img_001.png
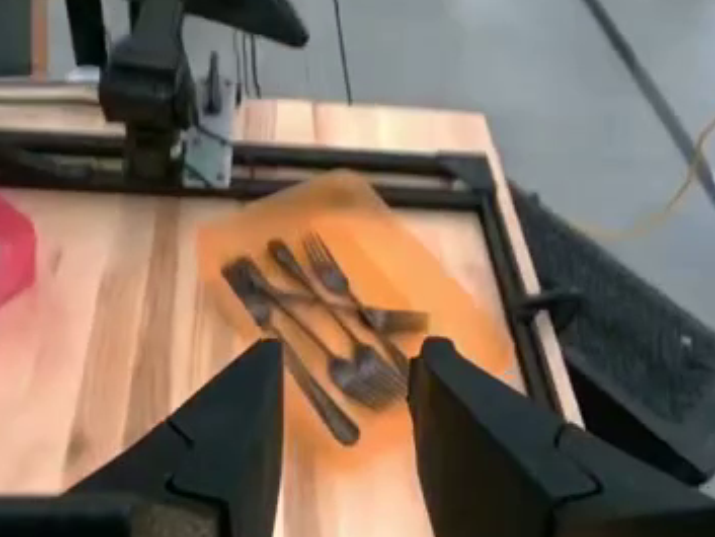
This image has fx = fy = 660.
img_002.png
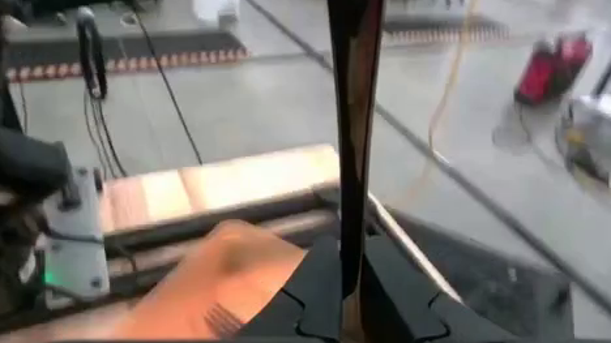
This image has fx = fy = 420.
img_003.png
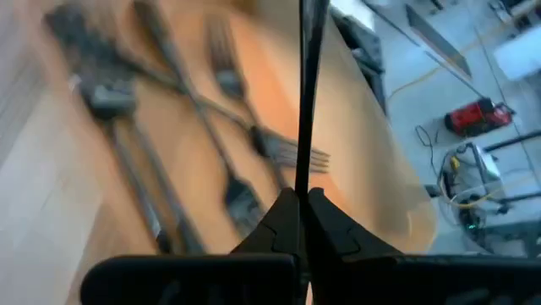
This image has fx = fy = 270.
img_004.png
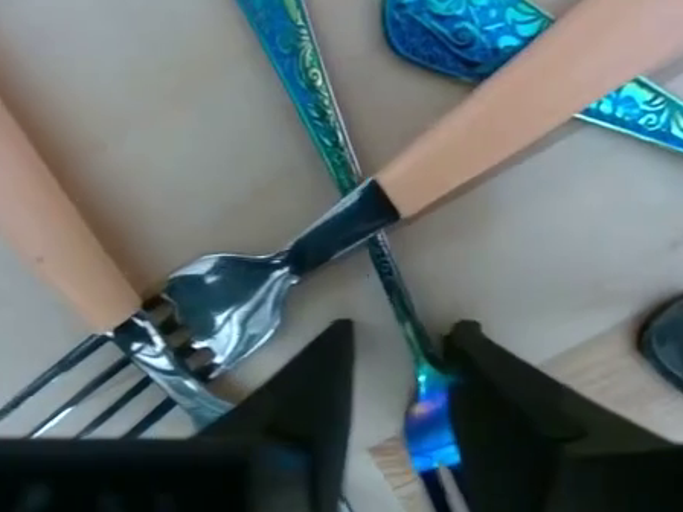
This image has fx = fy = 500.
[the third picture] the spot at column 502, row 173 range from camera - 104.7 inches
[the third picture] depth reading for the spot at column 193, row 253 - 6.3 inches
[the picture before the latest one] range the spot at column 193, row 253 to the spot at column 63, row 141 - 3.7 inches
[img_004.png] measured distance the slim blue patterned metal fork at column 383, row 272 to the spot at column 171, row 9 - 2.2 inches
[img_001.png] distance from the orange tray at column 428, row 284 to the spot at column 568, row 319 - 5.7 inches
